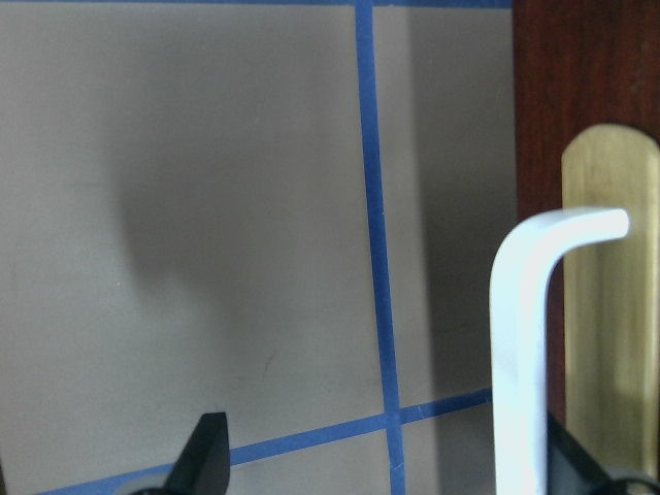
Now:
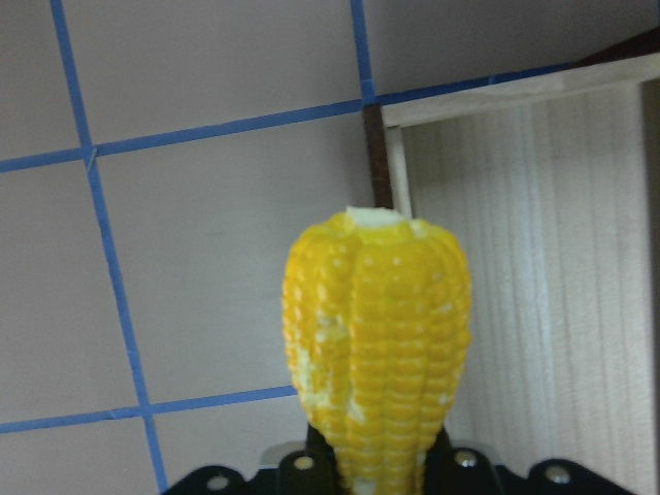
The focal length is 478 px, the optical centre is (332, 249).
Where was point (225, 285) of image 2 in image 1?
[93, 280]
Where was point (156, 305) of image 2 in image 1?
out of view
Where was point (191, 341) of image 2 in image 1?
[16, 388]
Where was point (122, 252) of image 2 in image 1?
out of view
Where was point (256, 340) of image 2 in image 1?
[147, 380]
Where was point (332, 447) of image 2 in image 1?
moved
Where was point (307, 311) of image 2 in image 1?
out of view
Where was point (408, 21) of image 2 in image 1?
out of view
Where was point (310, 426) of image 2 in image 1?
on the gripper
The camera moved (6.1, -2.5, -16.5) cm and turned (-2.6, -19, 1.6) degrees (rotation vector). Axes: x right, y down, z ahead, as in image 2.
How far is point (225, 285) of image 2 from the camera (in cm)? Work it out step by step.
In image 1: (93, 280)
Lens distortion: small
With the camera's turn undone = (93, 280) rotated by (2.6, 19, -1.6) degrees = (269, 260)
Parallax in x = 269 − 225 = 44 px
Pixels from centre = 269 − 332 = -63 px
Depth = (focal length × move right − pixels from centre × move ahead) ÷ parallax = (478 × 6.1 − (-63) × (-16.5)) ÷ 44 = (2915.8 − 1039.5) ÷ 44 = 1876.3 ÷ 44 = 42.6 cm
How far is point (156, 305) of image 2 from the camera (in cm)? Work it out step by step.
In image 1: out of view, so can't triangulate
Estimated depth ≈ 42.8 cm
